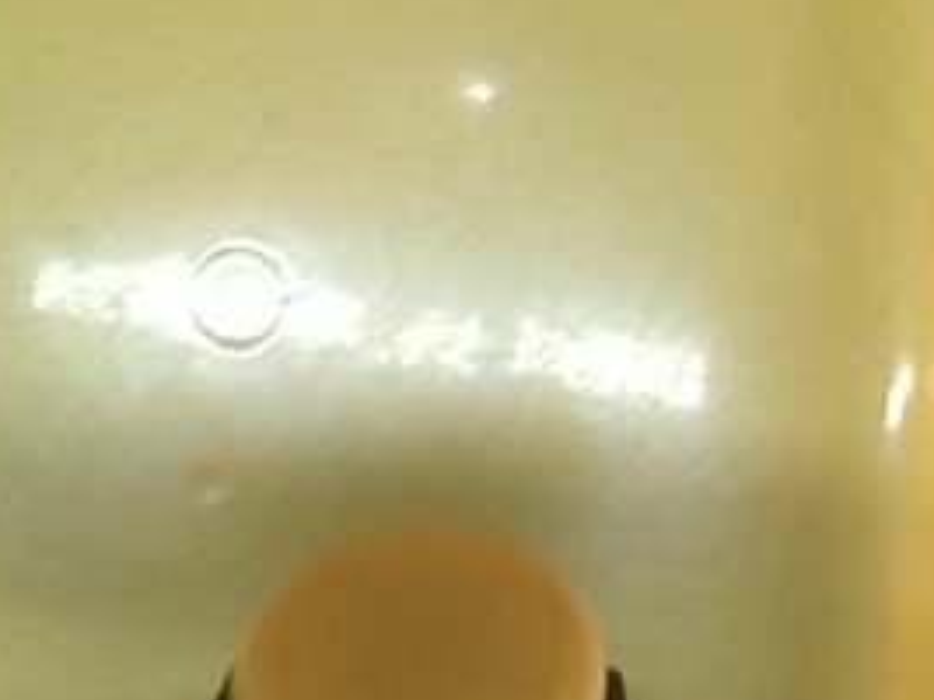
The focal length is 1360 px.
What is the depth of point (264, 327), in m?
0.21
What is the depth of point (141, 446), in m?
0.21
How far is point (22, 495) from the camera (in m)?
0.21
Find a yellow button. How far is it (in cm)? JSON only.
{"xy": [425, 673], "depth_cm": 13.9}
